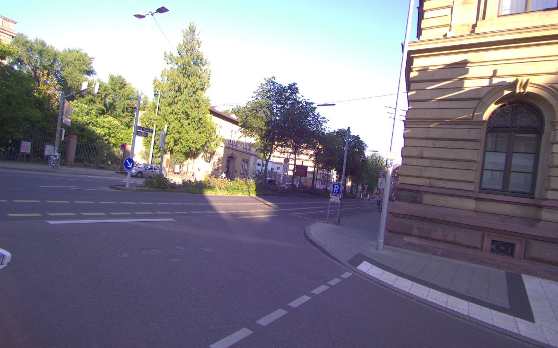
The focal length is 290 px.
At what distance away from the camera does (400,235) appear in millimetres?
8342

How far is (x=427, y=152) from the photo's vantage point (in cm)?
814

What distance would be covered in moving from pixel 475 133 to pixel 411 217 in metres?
2.72

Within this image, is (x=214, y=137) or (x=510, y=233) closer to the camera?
(x=510, y=233)

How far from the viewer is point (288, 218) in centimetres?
1278

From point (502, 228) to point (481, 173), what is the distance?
1554 mm

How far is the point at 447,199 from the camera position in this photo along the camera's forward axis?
7805mm

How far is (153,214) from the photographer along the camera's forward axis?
886cm

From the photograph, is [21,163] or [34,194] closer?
[34,194]

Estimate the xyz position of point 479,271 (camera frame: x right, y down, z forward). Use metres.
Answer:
(4.63, 2.01, 6.68)

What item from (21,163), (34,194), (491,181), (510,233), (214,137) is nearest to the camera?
(510,233)

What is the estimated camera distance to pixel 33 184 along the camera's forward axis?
11.6 m

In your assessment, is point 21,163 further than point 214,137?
No

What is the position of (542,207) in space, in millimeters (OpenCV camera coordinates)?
(6411, 615, 7009)

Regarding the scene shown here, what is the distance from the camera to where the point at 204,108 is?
36.6 m

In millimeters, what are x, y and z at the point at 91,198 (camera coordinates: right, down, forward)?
(-6676, 559, 10125)

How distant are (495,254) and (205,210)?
938 cm

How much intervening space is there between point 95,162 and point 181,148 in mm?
9824

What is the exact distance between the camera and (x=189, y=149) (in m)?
38.2

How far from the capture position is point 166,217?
8604mm

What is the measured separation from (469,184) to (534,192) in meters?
1.54

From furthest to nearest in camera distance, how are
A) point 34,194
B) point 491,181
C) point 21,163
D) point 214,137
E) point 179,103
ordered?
point 214,137, point 179,103, point 21,163, point 34,194, point 491,181

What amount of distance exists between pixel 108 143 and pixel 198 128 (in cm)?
1525
